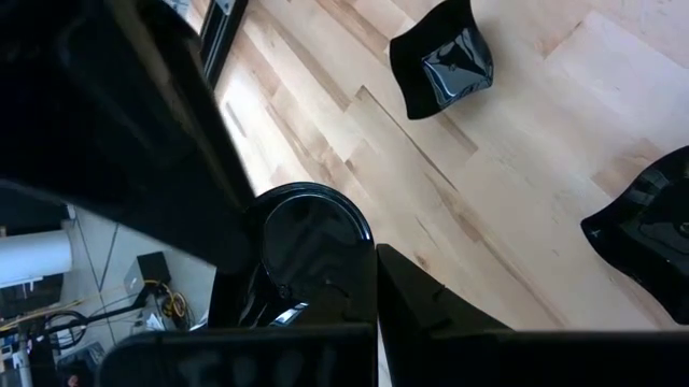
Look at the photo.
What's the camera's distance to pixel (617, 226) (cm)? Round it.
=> The depth is 24 centimetres.
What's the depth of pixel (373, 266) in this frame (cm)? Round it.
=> The depth is 9 centimetres.
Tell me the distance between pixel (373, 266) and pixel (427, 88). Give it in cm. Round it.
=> About 30 centimetres.
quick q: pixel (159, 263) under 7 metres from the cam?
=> Yes
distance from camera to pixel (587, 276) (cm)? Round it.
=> Its depth is about 28 centimetres.
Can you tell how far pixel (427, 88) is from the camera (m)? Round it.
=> Maybe 0.34 metres.
